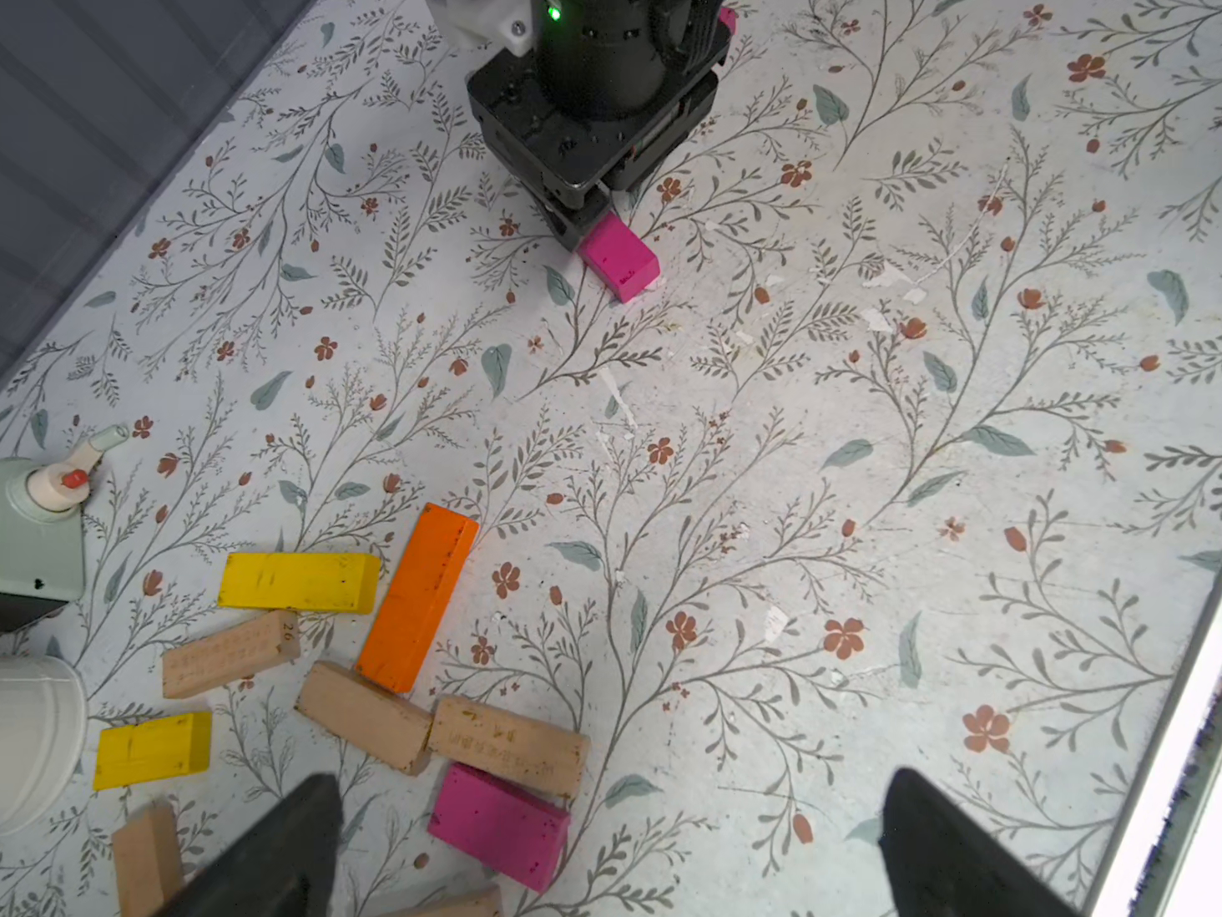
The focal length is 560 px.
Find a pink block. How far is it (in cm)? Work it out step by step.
Location: (493, 822)
Edge pixels: (438, 797), (560, 856)
Apparent size = sqrt((560 - 438)^2 + (856 - 797)^2) = 136 px
Actual size ≈ 6.1 cm
Depth = focal length * actual size / apparent size = 560 * 6.1 / 136 = 25.1 cm
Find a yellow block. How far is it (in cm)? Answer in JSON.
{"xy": [304, 581], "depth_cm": 30.7}
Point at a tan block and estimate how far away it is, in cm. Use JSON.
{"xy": [376, 721], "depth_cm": 27.7}
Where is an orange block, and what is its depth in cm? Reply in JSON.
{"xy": [443, 536], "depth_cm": 29.8}
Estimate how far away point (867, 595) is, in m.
0.259
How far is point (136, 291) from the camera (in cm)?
42.5
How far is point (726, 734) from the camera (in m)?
0.255
